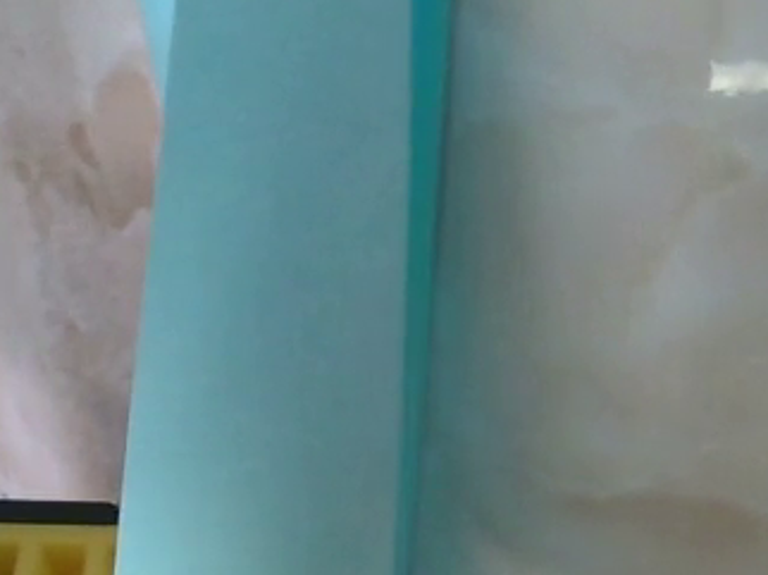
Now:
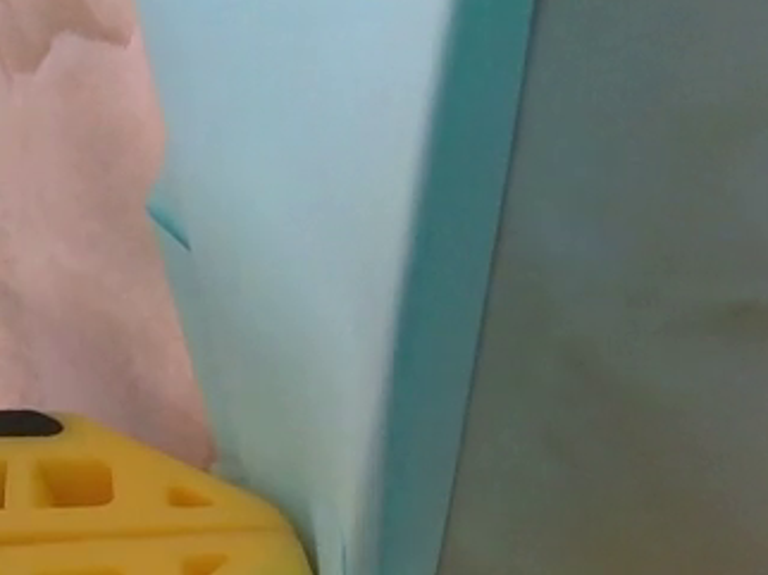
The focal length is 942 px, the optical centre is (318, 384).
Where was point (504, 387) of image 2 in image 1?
[438, 527]
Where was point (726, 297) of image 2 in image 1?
[566, 491]
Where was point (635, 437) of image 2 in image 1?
out of view
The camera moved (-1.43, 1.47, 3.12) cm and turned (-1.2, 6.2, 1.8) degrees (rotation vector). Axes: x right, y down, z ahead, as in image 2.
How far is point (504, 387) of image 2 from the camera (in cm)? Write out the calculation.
Match in image 1: (438, 527)
Lens distortion: small
With the camera's turn undone = (438, 527) rotated by (1.2, -6.2, -1.8) degrees = (339, 504)
Parallax in x = 339 - 504 = -165 px
Pixels from centre = 339 - 318 = 21 px
Depth = (focal length · move right - pixels from centre · move ahead) / parallax = (942 · (-1.43) - 21 · 3.12) / (-165) = (-1347.06 - 65.52) / (-165) = -1412.58 / (-165) = 8.6 cm
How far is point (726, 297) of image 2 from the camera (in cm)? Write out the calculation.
Match in image 1: (566, 491)
Lens distortion: small
With the camera's turn undone = (566, 491) rotated by (1.2, -6.2, -1.8) degrees = (462, 463)
Parallax in x = 462 - 726 = -264 px
Pixels from centre = 462 - 318 = 144 px
Depth = (focal length · move right - pixels from centre · move ahead) / parallax = (942 · (-1.43) - 144 · 3.12) / (-264) = (-1347.06 - 449.28) / (-264) = -1796.34 / (-264) = 6.8 cm
